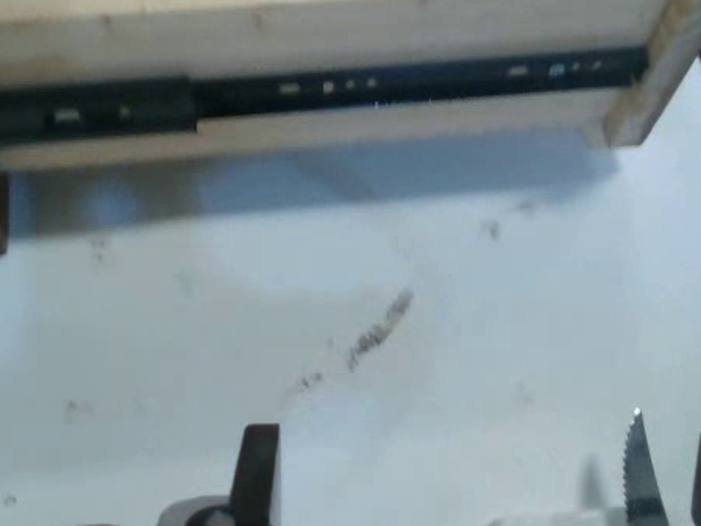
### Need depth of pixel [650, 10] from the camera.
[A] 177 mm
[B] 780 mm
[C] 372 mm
[C]

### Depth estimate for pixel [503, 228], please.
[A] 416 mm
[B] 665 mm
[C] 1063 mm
[A]

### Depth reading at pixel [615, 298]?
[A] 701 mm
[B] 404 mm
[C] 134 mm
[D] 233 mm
[B]

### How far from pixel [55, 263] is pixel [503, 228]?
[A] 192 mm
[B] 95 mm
[A]

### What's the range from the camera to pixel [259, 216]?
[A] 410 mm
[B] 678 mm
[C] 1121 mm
[A]

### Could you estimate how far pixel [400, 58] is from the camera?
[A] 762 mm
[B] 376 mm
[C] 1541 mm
[B]

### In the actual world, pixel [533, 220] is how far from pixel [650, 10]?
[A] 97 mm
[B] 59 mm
[A]

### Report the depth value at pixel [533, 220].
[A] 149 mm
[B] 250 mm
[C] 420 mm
[C]

